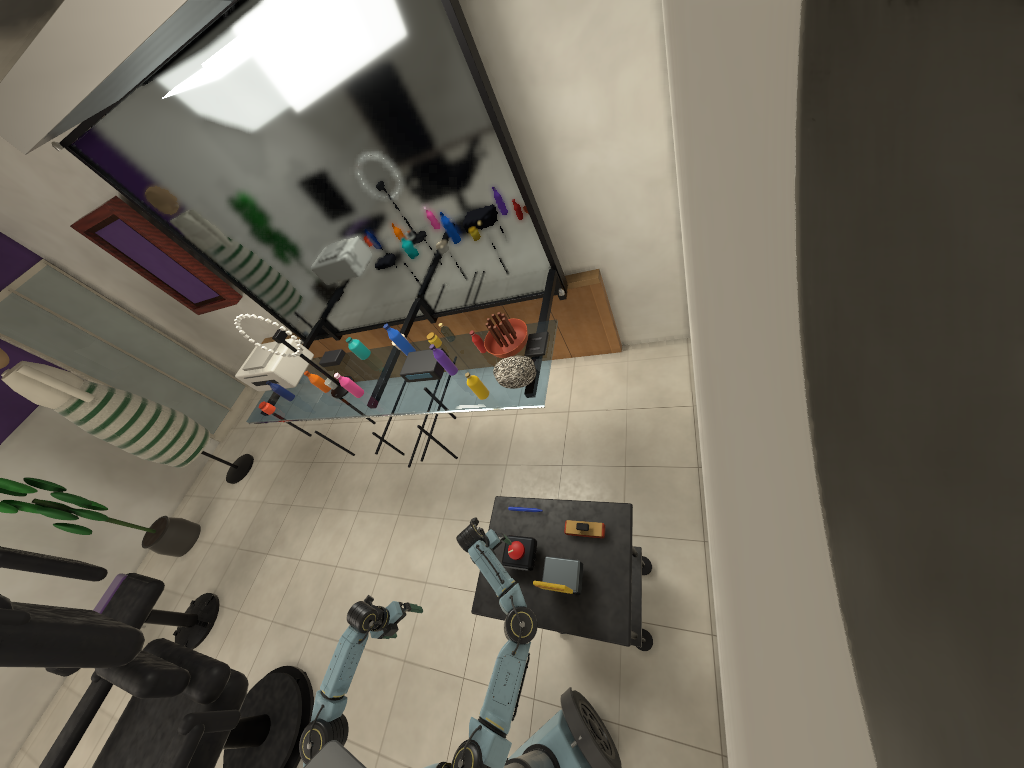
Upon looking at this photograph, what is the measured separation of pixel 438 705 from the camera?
2.238 meters

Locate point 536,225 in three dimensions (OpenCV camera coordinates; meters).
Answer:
(0.142, -0.919, 2.213)

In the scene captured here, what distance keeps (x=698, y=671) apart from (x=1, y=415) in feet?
18.862

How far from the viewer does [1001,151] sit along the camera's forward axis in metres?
0.303

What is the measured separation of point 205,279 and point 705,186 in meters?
4.162

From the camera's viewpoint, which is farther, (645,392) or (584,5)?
(645,392)

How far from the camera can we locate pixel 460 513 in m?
2.906

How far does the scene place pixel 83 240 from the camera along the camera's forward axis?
3.340m

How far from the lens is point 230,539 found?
12.415 ft

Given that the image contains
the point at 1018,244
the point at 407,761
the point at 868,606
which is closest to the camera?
the point at 1018,244

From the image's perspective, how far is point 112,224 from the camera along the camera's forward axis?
2880 mm

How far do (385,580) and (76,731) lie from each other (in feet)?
5.403

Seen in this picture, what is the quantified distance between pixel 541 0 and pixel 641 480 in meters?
2.497

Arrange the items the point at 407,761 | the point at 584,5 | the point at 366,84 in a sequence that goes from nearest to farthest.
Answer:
the point at 584,5 → the point at 366,84 → the point at 407,761

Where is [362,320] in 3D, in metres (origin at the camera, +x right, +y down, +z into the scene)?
(-1.297, -0.551, 3.312)

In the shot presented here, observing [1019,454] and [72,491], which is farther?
[72,491]

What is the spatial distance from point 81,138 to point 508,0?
8.855 ft

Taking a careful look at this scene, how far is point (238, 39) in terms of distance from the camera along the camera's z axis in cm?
172.9

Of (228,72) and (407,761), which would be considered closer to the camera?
(228,72)

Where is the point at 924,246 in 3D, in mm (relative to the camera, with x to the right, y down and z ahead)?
(442, -147, 409)

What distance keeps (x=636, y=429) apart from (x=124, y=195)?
152.64 inches

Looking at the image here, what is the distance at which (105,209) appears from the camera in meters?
2.728

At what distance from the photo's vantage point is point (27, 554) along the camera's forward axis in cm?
240.0
